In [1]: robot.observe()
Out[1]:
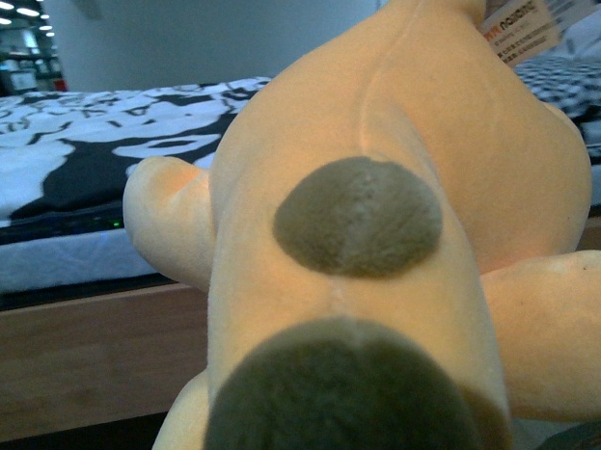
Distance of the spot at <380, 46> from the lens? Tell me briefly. 109 millimeters, roughly.
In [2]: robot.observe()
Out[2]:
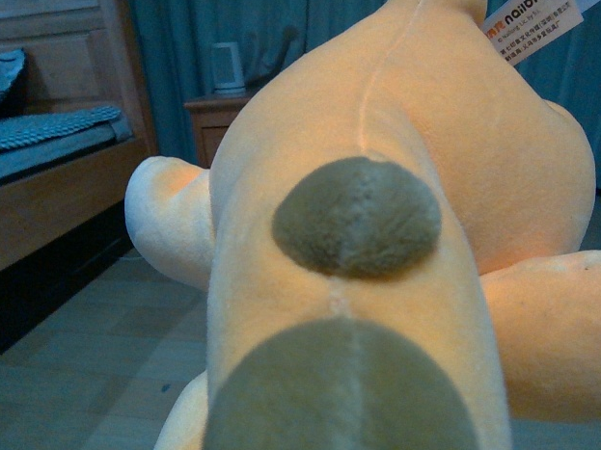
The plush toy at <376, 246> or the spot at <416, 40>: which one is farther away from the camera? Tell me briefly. Probably the spot at <416, 40>.
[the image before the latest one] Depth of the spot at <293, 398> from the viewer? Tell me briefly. It's 64 millimeters away.
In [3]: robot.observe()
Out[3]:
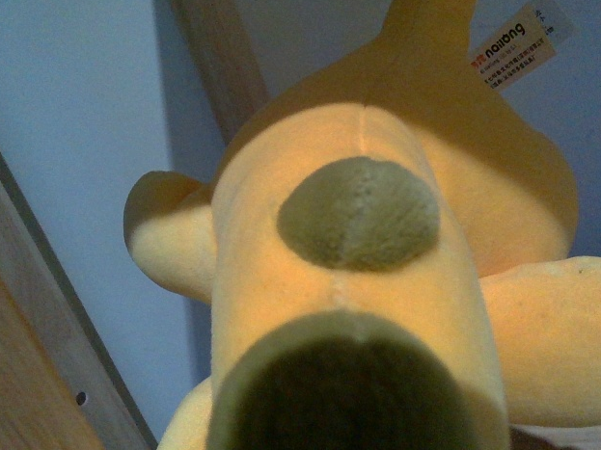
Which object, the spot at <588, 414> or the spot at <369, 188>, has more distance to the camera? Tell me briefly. The spot at <588, 414> lies farther out.
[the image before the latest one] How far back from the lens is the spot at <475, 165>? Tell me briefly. The depth is 94 millimeters.
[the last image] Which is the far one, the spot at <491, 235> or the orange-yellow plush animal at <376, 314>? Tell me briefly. The spot at <491, 235> lies farther out.
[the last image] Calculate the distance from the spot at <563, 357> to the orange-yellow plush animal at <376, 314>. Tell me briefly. It's about 51 millimeters.
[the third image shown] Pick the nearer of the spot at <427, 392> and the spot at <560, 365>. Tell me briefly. The spot at <427, 392> is in front.
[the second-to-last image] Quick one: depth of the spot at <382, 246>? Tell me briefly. Approximately 60 millimeters.
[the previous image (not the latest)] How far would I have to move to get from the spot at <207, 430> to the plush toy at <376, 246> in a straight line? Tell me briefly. 40 millimeters
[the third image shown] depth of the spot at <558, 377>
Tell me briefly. Estimated at 84 millimeters.
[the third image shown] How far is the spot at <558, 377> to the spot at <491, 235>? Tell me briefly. About 36 millimeters apart.
